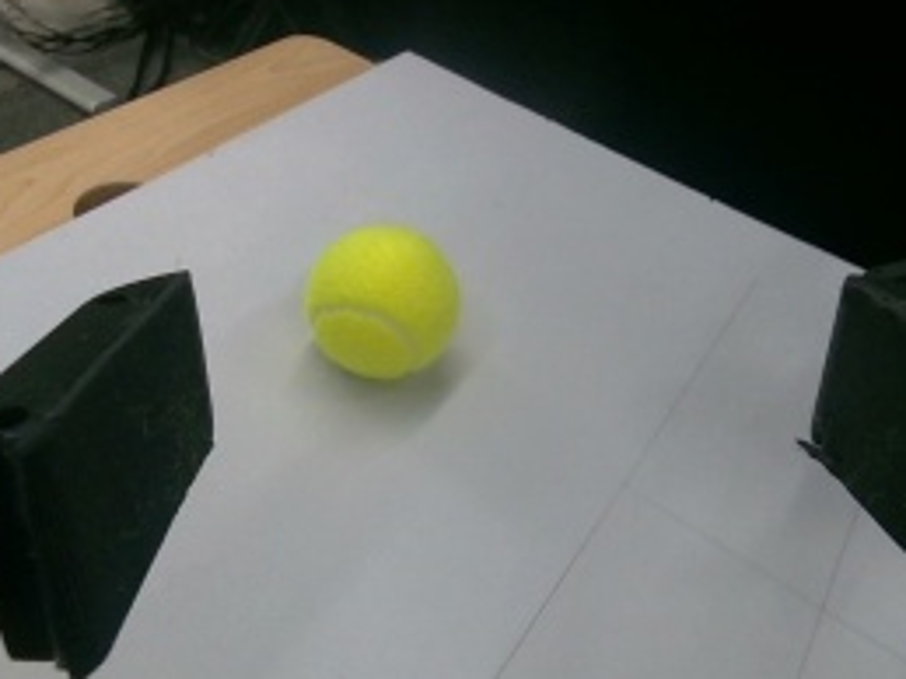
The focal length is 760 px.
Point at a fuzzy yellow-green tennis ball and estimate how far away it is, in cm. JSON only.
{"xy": [379, 288], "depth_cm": 30.3}
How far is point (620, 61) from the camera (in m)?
1.107
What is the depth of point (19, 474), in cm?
6.8
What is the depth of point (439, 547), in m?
0.296
